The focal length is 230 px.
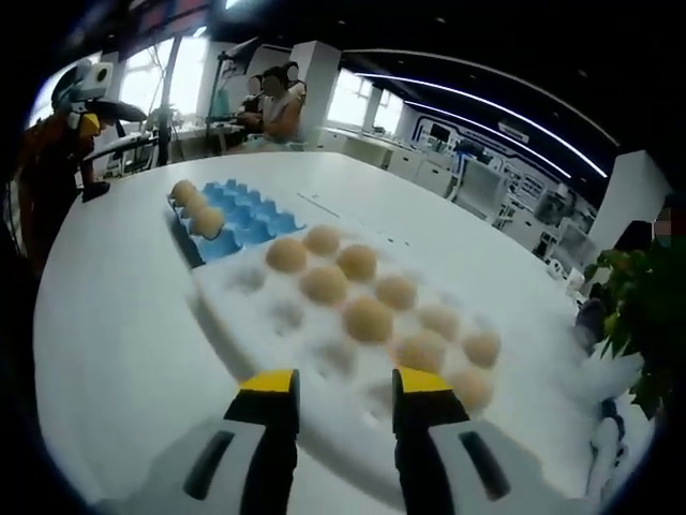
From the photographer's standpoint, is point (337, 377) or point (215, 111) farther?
point (215, 111)

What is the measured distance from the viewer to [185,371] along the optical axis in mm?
131

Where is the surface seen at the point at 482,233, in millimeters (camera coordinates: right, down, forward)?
(431, -98, 611)

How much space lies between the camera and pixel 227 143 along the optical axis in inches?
69.39

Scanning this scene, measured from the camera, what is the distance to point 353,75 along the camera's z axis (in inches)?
176.10

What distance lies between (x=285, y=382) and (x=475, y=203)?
2.00 meters

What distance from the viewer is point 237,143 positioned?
6.050ft

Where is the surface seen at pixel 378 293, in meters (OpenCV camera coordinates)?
(0.032, 0.028, 0.217)

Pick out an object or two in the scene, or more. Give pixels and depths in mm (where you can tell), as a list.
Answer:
- potted plant [643, 310]
- blue egg tray [248, 210]: 293 mm
- white tray [227, 313]: 164 mm

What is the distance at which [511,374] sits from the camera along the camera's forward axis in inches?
7.69

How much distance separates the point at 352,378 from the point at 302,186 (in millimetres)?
482

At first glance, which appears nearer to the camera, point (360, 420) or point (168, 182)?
point (360, 420)

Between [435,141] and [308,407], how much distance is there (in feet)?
20.35

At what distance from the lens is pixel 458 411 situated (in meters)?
0.06

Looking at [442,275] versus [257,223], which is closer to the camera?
[257,223]

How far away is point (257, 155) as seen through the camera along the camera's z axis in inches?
29.31

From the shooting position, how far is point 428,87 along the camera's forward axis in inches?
172.09

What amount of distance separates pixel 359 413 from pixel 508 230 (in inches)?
89.05
